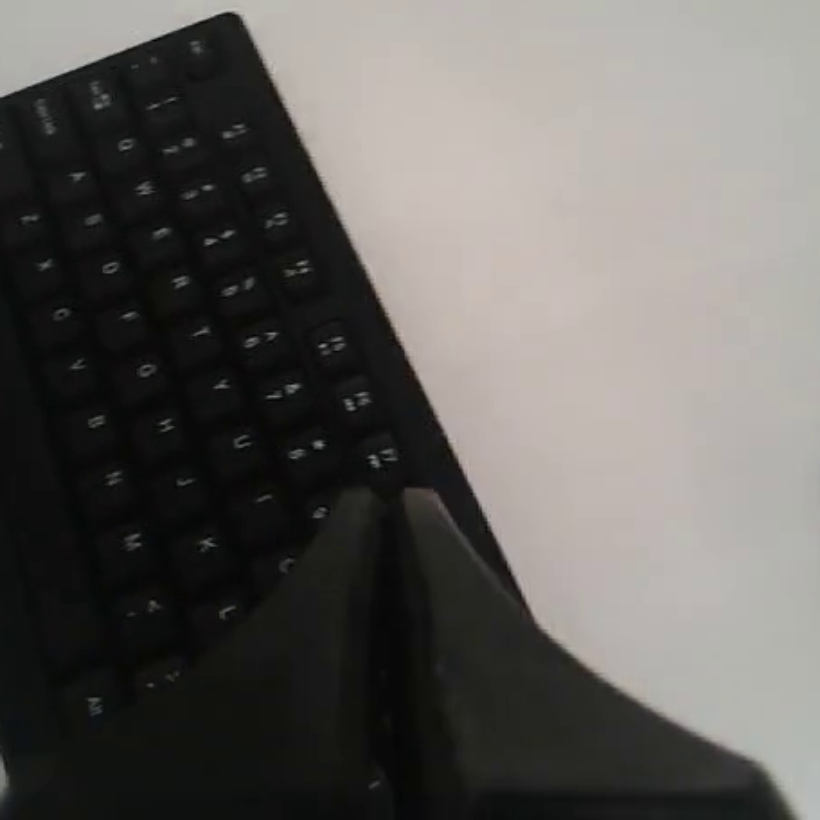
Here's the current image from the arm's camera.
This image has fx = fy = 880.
(1) Compute the distance along the gripper's forward axis from the finger tips to the keyboard near <157, 365>. In mm, please.
Solution: 149
(2) With respect to the gripper, is the keyboard near <157, 365> located on the left or on the right?
Solution: left
